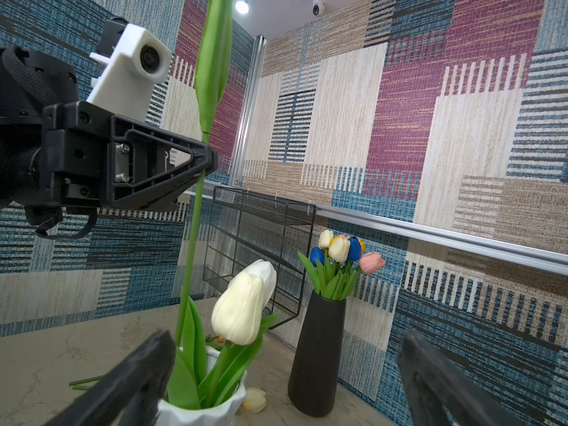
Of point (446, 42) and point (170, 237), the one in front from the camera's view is point (446, 42).
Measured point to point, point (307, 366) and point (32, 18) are 880 millimeters apart.
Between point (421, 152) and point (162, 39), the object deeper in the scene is point (162, 39).
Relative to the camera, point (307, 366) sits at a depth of 480 millimeters.
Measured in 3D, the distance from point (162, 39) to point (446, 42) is 739 millimeters.
